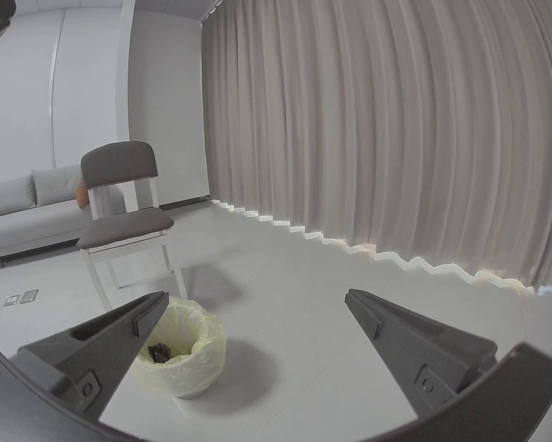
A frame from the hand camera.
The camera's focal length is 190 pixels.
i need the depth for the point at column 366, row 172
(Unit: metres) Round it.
1.17 m
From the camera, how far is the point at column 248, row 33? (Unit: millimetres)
1453 mm
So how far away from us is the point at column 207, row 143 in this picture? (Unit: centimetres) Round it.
249 cm
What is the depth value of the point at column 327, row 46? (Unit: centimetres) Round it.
101 cm
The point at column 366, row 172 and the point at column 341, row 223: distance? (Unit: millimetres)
413 mm
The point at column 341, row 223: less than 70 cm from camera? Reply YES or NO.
NO
